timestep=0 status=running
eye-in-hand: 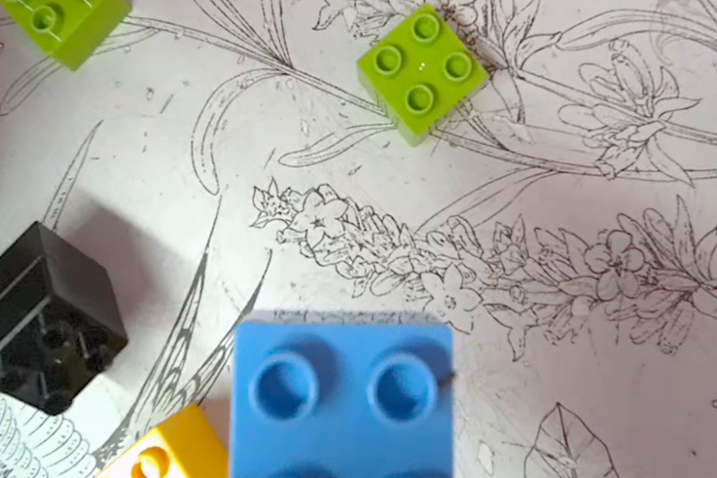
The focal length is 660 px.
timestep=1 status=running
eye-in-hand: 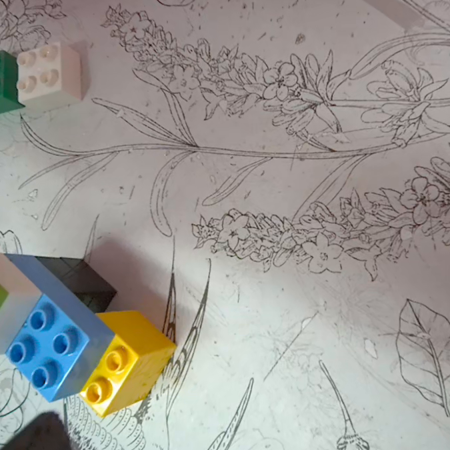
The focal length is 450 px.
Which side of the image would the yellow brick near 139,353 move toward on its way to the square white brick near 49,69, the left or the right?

Left

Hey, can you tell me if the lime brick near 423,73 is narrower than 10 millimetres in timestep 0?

No

